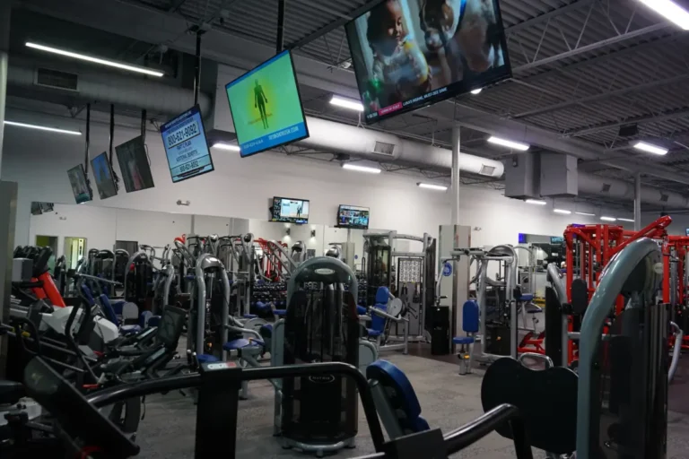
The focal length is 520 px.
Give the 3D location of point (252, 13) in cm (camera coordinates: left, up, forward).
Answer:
(127, 298, 721)

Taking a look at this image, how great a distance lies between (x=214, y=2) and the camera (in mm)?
6992

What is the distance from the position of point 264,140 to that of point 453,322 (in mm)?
5755

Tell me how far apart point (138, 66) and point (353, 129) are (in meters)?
5.30

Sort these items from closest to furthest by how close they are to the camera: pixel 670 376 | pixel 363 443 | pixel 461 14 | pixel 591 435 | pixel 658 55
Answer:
1. pixel 591 435
2. pixel 670 376
3. pixel 461 14
4. pixel 363 443
5. pixel 658 55

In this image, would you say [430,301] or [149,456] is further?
[430,301]

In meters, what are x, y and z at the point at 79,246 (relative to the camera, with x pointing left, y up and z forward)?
(5.89, -0.37, 11.59)

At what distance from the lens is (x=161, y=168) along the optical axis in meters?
12.9

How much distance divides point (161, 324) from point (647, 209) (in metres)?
26.0

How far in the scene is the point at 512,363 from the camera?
7.95 feet

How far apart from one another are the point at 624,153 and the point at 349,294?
13563 millimetres

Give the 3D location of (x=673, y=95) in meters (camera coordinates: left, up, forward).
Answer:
(-6.48, 2.64, 10.27)

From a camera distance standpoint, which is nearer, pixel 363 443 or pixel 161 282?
pixel 363 443

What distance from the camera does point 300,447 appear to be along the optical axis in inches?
173

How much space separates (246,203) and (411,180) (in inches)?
247

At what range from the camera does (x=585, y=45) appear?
316 inches

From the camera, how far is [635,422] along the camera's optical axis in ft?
6.83

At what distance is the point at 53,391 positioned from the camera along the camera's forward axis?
3.29 ft

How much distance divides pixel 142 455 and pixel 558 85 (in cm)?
917

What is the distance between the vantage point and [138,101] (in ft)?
29.8

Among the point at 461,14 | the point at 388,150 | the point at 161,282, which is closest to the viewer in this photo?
the point at 461,14

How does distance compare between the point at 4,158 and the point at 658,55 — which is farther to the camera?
the point at 4,158

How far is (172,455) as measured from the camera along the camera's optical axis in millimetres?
4266
